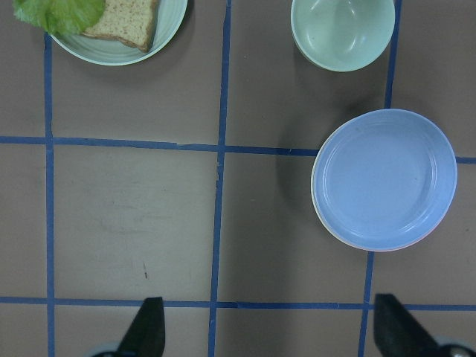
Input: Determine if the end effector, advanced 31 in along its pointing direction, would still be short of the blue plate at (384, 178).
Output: no
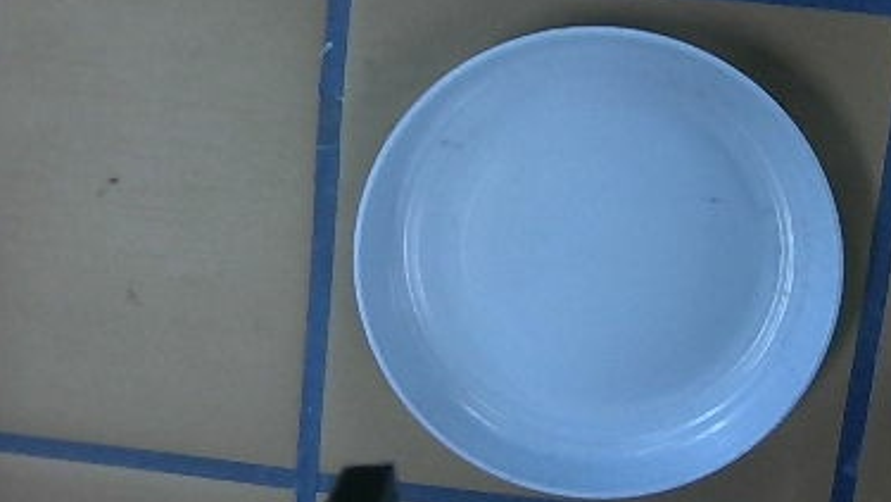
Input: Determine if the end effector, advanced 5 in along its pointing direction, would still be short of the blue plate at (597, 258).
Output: yes
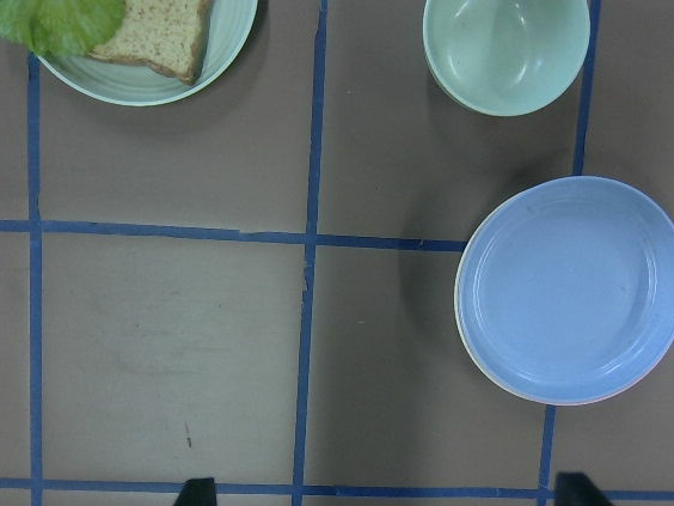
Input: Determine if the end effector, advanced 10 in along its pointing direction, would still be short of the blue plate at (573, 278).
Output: yes
